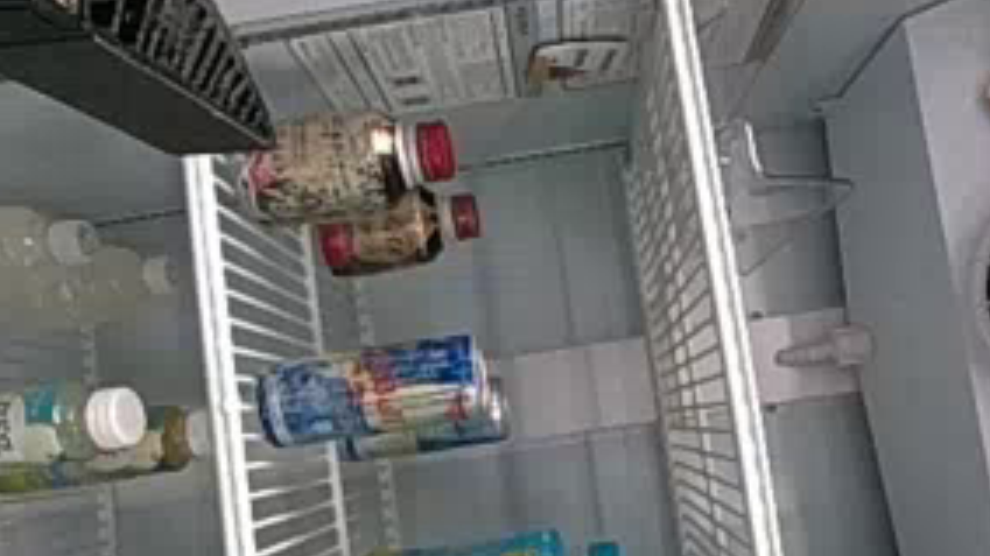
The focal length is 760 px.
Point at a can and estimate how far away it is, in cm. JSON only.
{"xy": [400, 386], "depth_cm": 44.4}
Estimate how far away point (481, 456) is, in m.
0.765
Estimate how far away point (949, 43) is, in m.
0.549
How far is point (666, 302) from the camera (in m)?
0.650
